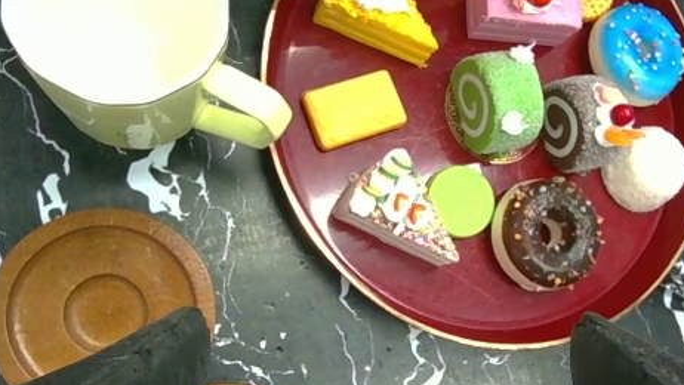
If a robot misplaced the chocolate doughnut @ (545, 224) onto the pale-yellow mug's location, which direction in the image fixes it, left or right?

Right.

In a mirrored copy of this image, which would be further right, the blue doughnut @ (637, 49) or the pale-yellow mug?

The pale-yellow mug.

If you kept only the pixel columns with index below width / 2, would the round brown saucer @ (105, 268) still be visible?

Yes.

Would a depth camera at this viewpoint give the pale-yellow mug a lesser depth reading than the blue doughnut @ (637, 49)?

Yes.

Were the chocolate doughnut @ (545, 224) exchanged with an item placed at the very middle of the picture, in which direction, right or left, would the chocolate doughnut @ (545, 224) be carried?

Left.

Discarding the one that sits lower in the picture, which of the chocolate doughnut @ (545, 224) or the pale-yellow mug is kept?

The pale-yellow mug.

